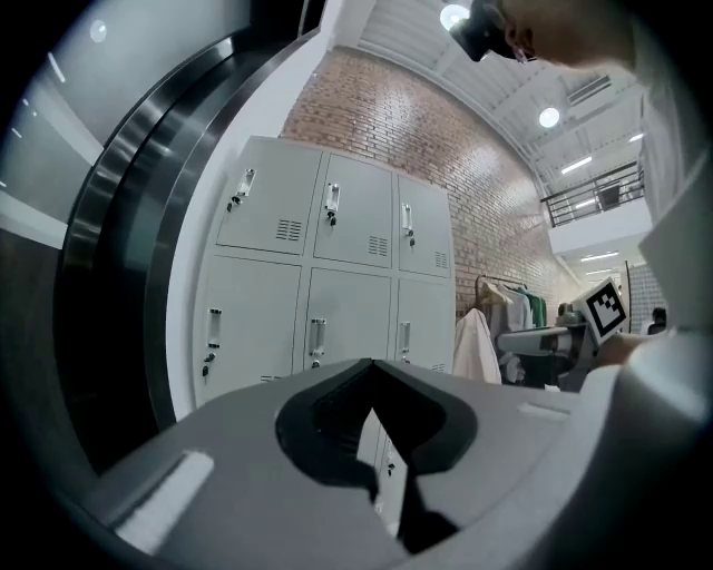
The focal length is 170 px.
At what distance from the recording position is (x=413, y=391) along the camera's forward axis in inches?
2.66

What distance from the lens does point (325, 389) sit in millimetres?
67

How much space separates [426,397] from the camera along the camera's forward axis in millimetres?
60

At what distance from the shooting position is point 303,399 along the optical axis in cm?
5.8

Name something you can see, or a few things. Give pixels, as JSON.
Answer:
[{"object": "lockers", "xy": [335, 279]}]

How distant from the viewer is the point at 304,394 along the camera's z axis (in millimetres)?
61

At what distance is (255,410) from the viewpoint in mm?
48

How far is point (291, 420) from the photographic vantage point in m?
0.046
